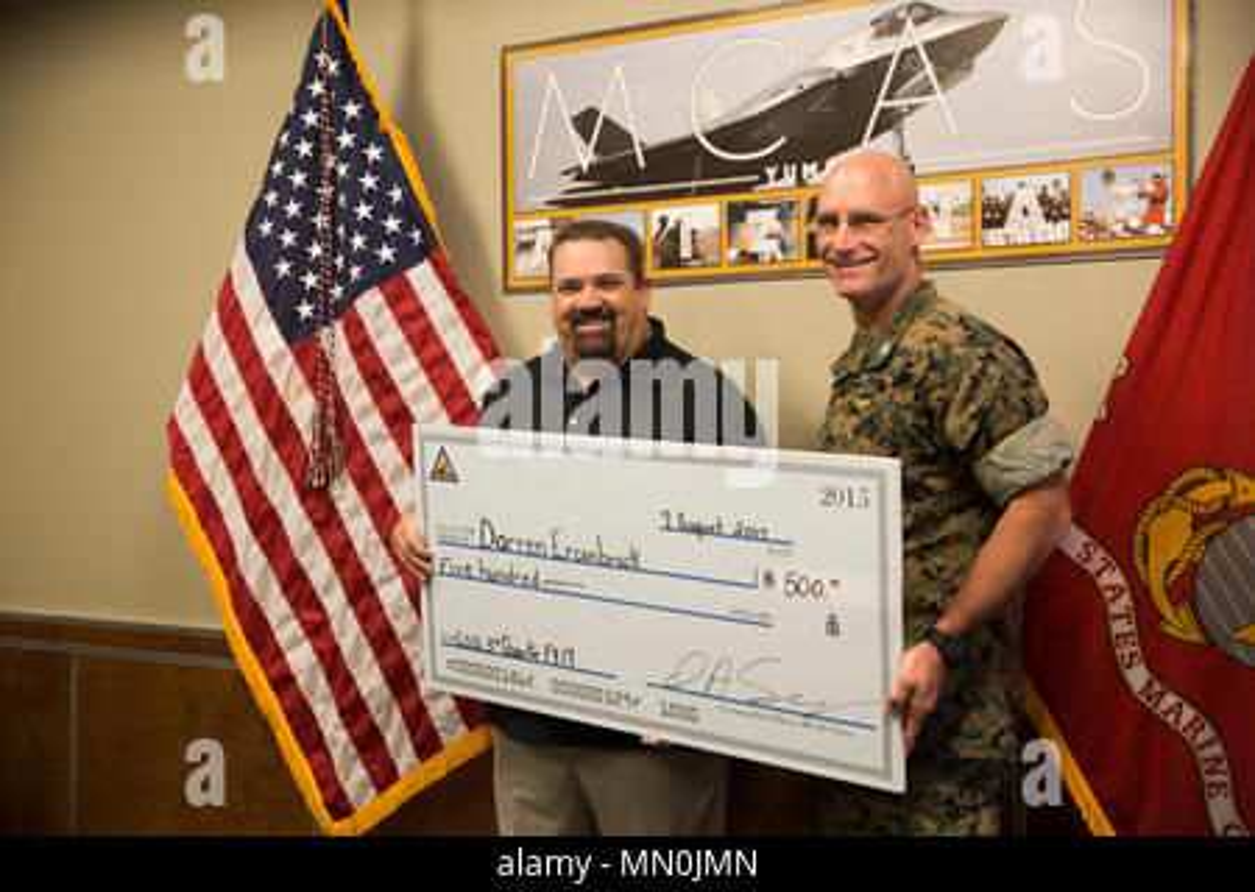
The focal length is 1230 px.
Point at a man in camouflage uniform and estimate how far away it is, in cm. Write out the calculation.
Position in the image: (946, 503)
Edge pixels: (891, 157), (974, 832)
Apparent span = √((974 − 891)² + (832 − 157)²) = 680 px
Physical span ≈ 101.1 cm
Depth = focal length × physical span ÷ apparent span = 1230 × 101.1 ÷ 680 = 182.9 cm
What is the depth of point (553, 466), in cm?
198.8
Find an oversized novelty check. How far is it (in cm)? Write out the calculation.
Position in the image: (667, 589)
Edge pixels: (422, 522), (896, 650)
Apparent span = √((896 − 422)² + (650 − 522)²) = 491 px
Physical span ≈ 75.4 cm
Depth = focal length × physical span ÷ apparent span = 1230 × 75.4 ÷ 491 = 188.9 cm
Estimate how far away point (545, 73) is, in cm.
254.1
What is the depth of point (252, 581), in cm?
246.1
